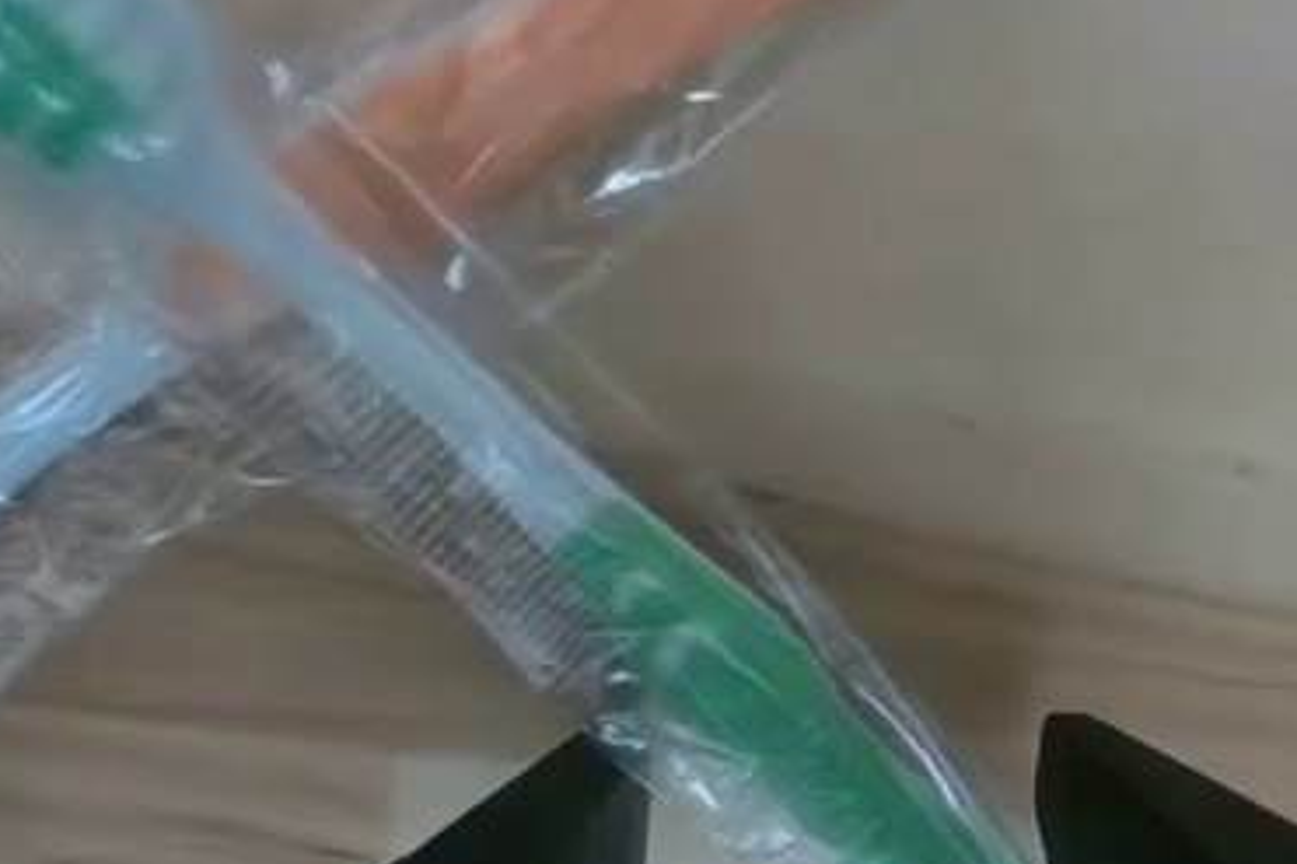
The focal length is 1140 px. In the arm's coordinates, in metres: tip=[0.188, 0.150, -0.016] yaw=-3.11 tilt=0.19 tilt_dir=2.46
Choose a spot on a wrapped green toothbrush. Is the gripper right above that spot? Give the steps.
Wrapped green toothbrush: at (753, 701)
Where the gripper would land: (863, 747)
Error right in the image ≈ -0.011 m
Error up in the image ≈ 0.008 m
Image right, in the arm's axes = (cos(yaw), sin(yaw)) = (cos(-3.11), sin(-3.11)) = (-1.000, -0.032)
Image up, in the arm's axes = (-sin(yaw), cos(yaw)) = (0.032, -1.000)
Move = error right × image right + error up × image up = -0.011 × (-1.000, -0.032) + 0.008 × (0.032, -1.000) = (0.011, -0.008) m
New position = tip + move = (0.188, 0.150) + (0.011, -0.008) = (0.199, 0.142) m
Length of the move = √(0.011² + (-0.008)²) = 0.014 m
Lined up (within 0.02 m)? 0.014 < 0.02, so yes
